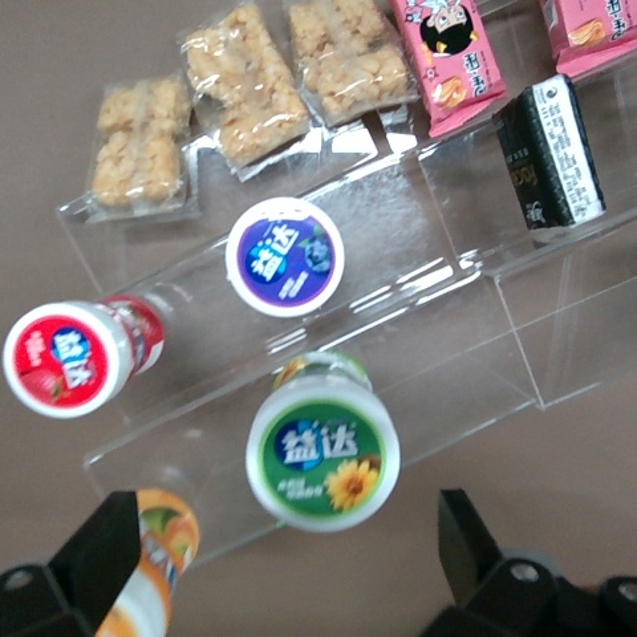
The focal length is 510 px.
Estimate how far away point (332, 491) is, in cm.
18.1
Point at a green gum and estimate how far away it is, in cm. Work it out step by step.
Location: (323, 454)
Endpoints: (262, 403), (390, 493)
Size in pixels = sqrt((390 - 262)^2 + (493 - 403)^2) = 156 px
True size: about 5.6 cm
Distance = focal length * true size / size in pixels = 510 * 5.6 / 156 = 18.3 cm
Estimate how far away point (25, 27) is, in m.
0.39
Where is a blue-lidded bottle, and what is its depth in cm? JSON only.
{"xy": [284, 258], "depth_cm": 23.7}
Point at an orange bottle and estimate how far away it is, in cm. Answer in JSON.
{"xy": [150, 564], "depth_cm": 21.3}
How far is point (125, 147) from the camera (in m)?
0.35
